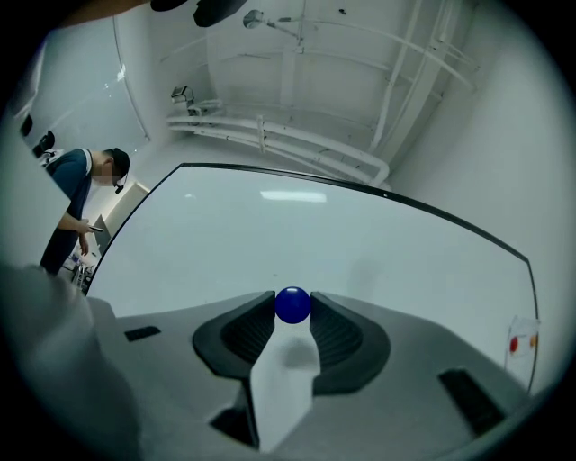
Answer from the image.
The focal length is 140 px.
- Looking at this photo, what's the depth of the glossy round blue magnet at pixel (293, 305)?
[a] 16.7 cm
[b] 6.2 cm
[c] 27.4 cm
[d] 10.2 cm
- d
- Depth check: which is nearer the camera, point (267, 212) or point (352, 175)?
[a] point (352, 175)
[b] point (267, 212)
- b
- What distance is point (261, 126) from the camera at?
[a] 243.6 cm
[b] 29.8 cm
[c] 60.0 cm
[d] 120.9 cm
- d
- Depth to point (256, 235), please.
[a] 87.8 cm
[b] 18.5 cm
[c] 8.5 cm
[d] 40.4 cm
- b
